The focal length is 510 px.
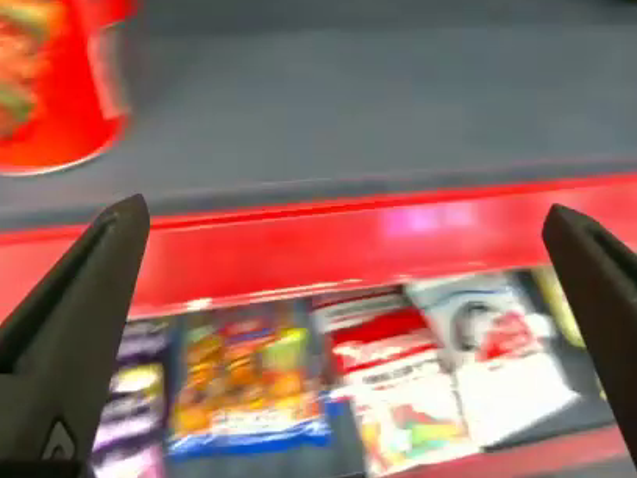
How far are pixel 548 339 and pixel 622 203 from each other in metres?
0.43

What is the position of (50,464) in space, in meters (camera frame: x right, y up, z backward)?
(-0.034, -0.029, -0.064)

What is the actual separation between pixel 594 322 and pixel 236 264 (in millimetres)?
133

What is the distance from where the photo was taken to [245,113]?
0.24 m

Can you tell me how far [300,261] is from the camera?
211 millimetres

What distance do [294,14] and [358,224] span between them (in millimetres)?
175

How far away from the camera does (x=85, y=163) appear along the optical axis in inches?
8.19

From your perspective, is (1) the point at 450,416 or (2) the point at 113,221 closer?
(2) the point at 113,221

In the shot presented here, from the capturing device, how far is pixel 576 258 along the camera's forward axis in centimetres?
11.4

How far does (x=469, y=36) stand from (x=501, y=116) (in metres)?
0.09

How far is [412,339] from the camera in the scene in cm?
58.8

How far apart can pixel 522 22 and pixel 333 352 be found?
38.2 cm

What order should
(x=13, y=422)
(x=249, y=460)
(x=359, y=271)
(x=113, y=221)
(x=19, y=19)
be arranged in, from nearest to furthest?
(x=13, y=422), (x=113, y=221), (x=19, y=19), (x=359, y=271), (x=249, y=460)

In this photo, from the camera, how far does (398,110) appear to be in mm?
253

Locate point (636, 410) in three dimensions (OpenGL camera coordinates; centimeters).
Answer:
(5.7, -3.1, -9.3)

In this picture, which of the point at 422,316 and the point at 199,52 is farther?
the point at 422,316

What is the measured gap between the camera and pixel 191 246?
0.20 m

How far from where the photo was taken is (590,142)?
244mm

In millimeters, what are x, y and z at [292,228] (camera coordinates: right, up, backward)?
(-11, 4, -205)

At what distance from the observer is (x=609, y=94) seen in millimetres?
279

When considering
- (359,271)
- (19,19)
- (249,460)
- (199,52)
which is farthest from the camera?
(249,460)

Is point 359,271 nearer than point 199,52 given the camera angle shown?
Yes

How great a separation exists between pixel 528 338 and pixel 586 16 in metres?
0.38
